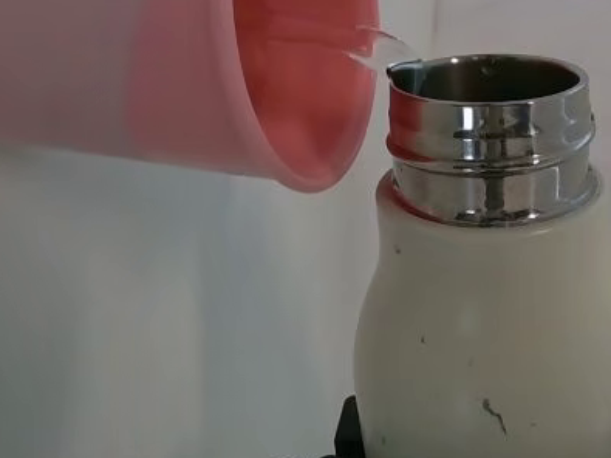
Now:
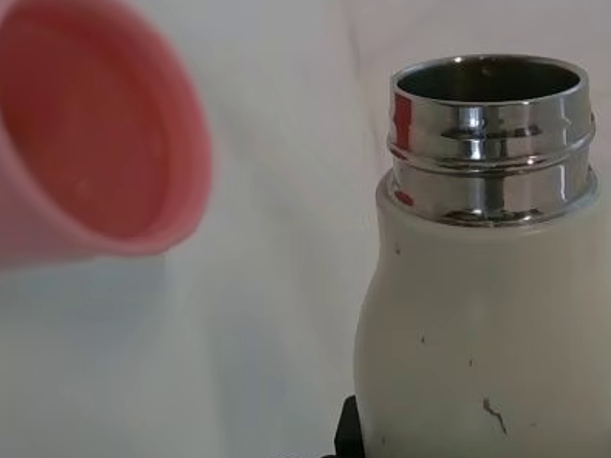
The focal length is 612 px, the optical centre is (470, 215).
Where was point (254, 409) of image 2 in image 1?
[273, 358]
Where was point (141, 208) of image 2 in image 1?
[289, 131]
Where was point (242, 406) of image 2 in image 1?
[264, 353]
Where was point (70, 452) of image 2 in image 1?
[103, 371]
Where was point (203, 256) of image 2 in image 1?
[266, 183]
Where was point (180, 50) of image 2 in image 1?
out of view
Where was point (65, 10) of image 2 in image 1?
out of view
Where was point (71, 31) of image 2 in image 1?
out of view
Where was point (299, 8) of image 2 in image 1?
out of view
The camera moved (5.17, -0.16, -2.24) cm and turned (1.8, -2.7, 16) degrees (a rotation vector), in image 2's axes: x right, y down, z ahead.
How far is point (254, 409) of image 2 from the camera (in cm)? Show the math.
Match in image 1: (273, 358)
Lens distortion: small
Without the rotation = (273, 358) rotated by (-1.8, 2.7, -16) degrees = (352, 421)
Disparity in x = 352 − 254 = 98 px
Pixels from centre = 352 − 470 = -118 px
Depth = (focal length × move right − pixels from centre × move ahead) ÷ disparity = (612 × 5.17 − (-118) × (-2.24)) ÷ 98 = (3164.04 − 264.32) ÷ 98 = 2899.72 ÷ 98 = 29.6 cm
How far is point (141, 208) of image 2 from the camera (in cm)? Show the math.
Match in image 1: (289, 131)
Lens distortion: small
Without the rotation = (289, 131) rotated by (-1.8, 2.7, -16) degrees = (307, 200)
Disparity in x = 307 − 141 = 166 px
Pixels from centre = 307 − 470 = -163 px
Depth = (focal length × move right − pixels from centre × move ahead) ÷ disparity = (612 × 5.17 − (-163) × (-2.24)) ÷ 166 = (3164.04 − 365.12) ÷ 166 = 2798.92 ÷ 166 = 16.9 cm
